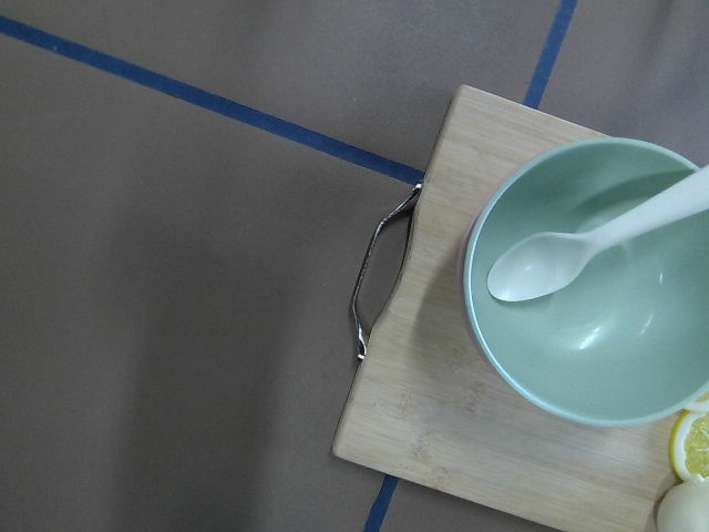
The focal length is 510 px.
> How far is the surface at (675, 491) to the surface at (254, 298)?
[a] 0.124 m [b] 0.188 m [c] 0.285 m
[c] 0.285 m
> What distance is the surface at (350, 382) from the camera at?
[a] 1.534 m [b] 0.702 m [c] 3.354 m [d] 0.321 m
[d] 0.321 m
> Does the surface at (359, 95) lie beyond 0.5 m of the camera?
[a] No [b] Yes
[a] No
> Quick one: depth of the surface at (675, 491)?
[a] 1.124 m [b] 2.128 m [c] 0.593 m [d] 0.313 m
[d] 0.313 m
